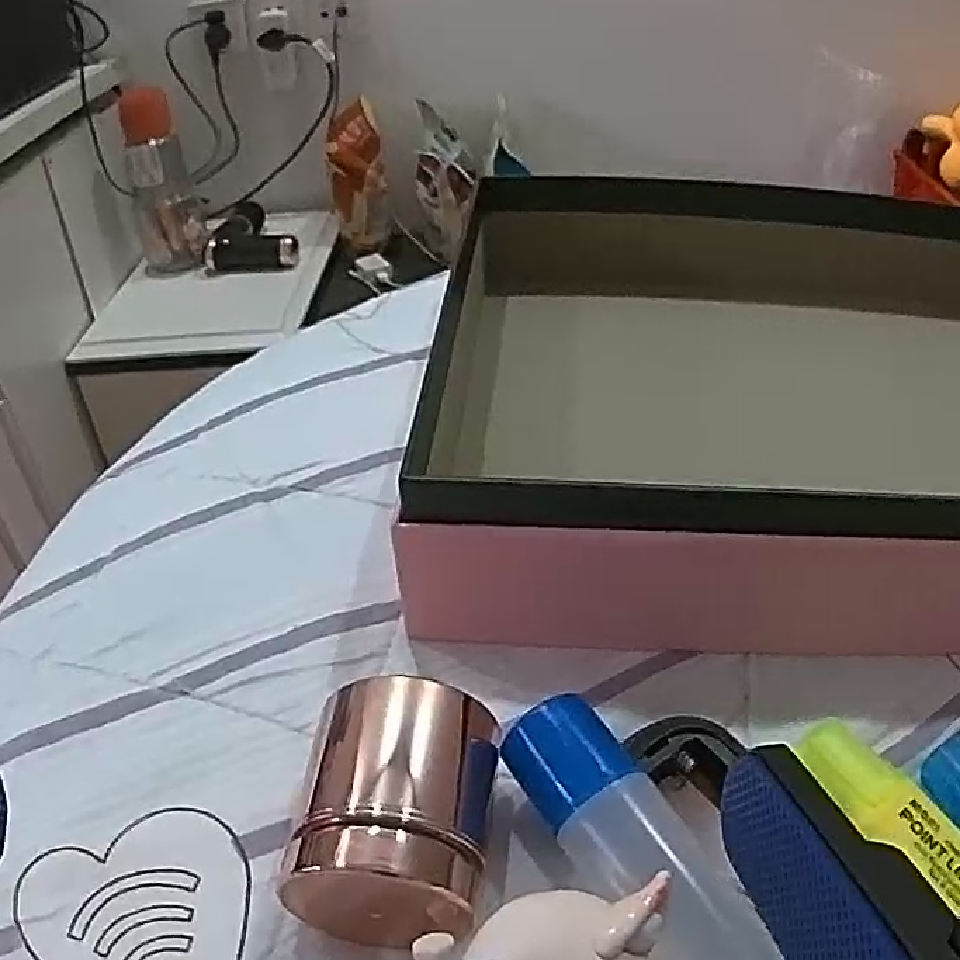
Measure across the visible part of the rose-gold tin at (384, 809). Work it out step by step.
True size: about 3.9 cm
Endpoints: (308, 793), (484, 830)
Size in pixels = sqrt((484 - 308)^2 + (830 - 793)^2) = 180 px
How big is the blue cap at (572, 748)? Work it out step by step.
True size: about 2.3 cm
Endpoints: (521, 785), (605, 725)
Size in pixels = sqrt((605 - 521)^2 + (785 - 725)^2) = 103 px
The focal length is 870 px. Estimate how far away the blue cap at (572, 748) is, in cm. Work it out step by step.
Depth = focal length * true size / size in pixels = 870 * 2.3 / 103 = 19.4 cm
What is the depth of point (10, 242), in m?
0.894
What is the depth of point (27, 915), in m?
0.194
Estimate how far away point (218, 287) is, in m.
1.087
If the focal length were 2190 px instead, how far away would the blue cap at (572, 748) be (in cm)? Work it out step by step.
Depth = focal length * true size / size in pixels = 2190 * 2.3 / 103 = 48.9 cm
